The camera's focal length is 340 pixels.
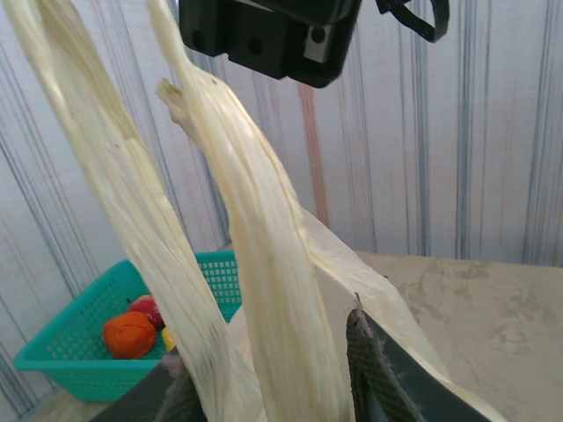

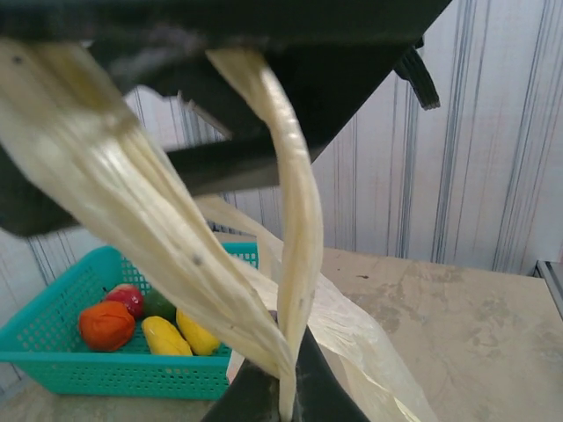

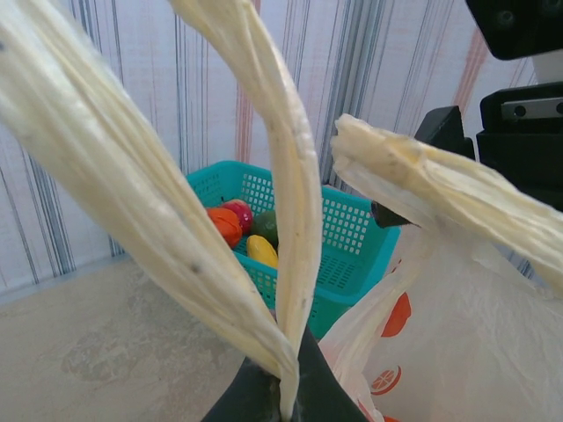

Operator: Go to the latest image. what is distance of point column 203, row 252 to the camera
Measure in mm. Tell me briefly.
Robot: Around 71 millimetres.
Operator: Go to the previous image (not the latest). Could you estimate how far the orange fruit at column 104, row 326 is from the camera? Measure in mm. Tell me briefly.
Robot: 499 millimetres, roughly.
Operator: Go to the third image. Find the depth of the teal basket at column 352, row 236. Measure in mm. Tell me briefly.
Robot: Roughly 597 millimetres from the viewpoint.
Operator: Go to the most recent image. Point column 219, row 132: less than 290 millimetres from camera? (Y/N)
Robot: N
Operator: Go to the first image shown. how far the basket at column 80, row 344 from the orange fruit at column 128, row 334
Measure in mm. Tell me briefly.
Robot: I get 79 millimetres.
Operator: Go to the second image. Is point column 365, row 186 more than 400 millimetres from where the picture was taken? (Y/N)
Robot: Y
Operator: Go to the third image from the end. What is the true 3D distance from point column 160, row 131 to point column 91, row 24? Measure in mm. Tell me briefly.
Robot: Best guess: 223 millimetres.
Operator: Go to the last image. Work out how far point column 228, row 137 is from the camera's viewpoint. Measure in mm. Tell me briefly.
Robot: Around 655 millimetres.
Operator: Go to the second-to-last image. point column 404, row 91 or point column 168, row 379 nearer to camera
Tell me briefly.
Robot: Point column 168, row 379 is closer to the camera.
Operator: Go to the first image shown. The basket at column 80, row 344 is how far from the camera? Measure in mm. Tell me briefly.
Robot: Its depth is about 524 millimetres.
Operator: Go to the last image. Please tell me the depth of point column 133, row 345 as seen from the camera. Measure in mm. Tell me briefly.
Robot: The camera is 409 millimetres from point column 133, row 345.
